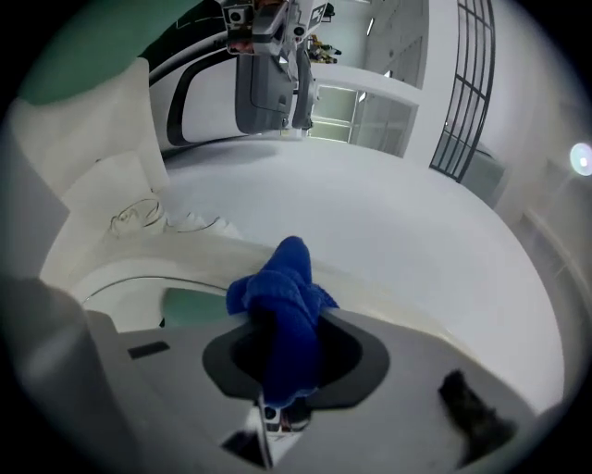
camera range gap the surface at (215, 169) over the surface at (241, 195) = 15.3 centimetres
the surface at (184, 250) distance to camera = 13.2 centimetres
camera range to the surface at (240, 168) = 47.9 centimetres
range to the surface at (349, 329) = 7.0 centimetres
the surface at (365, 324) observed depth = 7.2 centimetres
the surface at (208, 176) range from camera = 41.7 centimetres
